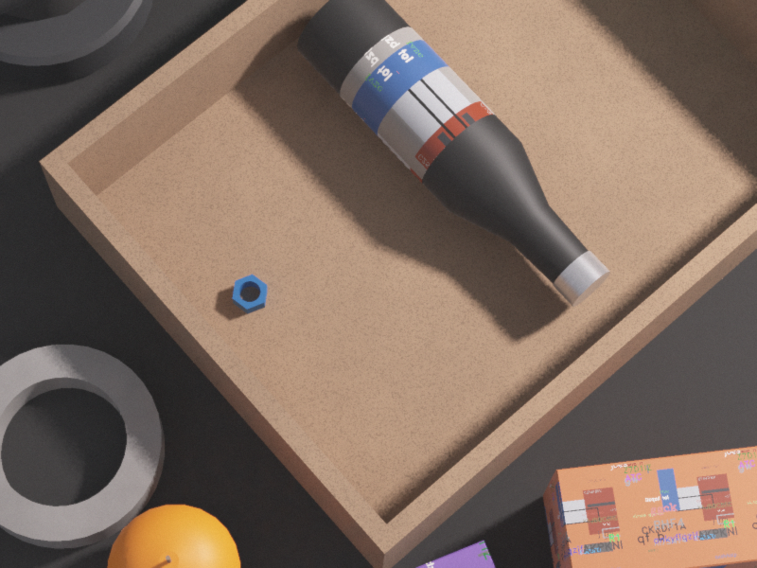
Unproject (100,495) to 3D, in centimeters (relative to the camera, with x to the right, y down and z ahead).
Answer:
(-15.8, 12.1, 110.1)

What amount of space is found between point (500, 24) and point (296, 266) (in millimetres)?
205

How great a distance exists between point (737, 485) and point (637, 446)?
0.300 feet

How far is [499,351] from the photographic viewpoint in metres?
1.15

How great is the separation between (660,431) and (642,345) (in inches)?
2.04

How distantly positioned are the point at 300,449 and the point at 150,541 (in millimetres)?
95

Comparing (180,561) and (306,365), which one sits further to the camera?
(306,365)

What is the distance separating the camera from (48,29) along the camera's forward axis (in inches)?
46.32

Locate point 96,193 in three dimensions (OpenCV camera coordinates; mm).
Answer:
(-171, -55, 1176)

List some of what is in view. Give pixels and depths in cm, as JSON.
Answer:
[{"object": "nut", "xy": [245, 283], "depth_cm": 115.5}]

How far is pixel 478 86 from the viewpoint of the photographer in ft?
3.96

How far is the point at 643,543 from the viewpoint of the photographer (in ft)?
3.45

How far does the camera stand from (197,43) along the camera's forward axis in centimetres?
113.2

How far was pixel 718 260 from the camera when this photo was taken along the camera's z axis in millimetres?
1098

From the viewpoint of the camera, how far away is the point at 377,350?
115.2cm

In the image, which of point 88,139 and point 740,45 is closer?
point 88,139

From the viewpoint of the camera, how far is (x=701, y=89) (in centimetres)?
120.9
